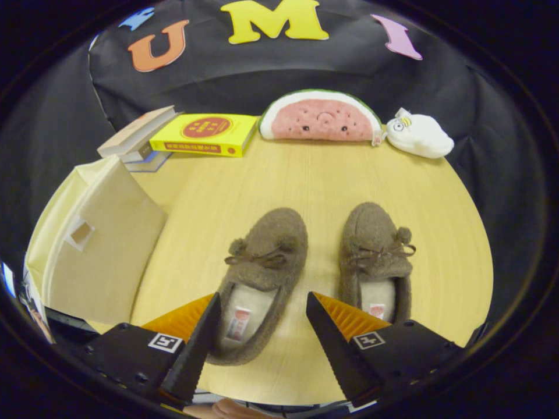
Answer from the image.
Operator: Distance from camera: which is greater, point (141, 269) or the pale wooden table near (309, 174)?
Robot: The pale wooden table near (309, 174) is farther.
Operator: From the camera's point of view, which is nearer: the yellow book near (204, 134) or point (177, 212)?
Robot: Point (177, 212) is closest.
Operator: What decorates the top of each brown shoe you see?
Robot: A bow with small pom-poms
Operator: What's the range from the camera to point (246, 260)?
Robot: Its depth is about 16.9 centimetres.
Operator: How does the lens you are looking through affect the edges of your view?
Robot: It is a fisheye-style view, with curved distortion and dark corners.
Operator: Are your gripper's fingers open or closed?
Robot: Open
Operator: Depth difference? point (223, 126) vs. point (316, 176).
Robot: Close to 6.4 centimetres.
